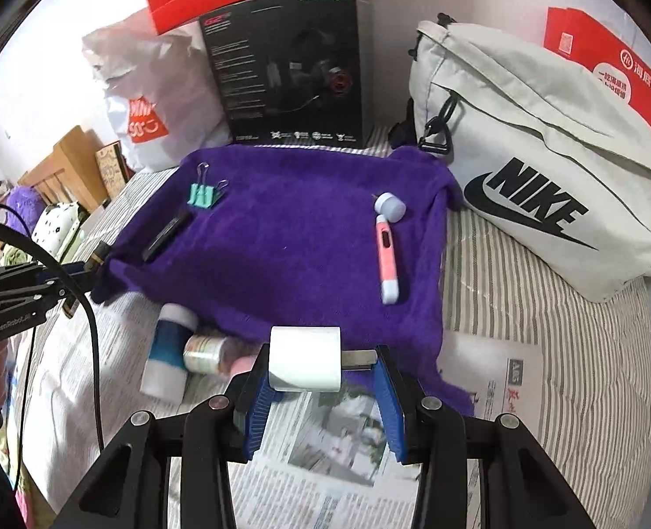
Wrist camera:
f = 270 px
1. camera to the surface at (545, 290) distance pls
Reply in plain English.
Approximately 19.8cm.
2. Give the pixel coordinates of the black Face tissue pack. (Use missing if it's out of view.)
missing
3. What is the Euclidean distance between the white plug adapter at (305, 365) and the surface at (439, 307)? Reply in plain English. (Use missing if it's out of view.)
Straight line: 11.4cm.
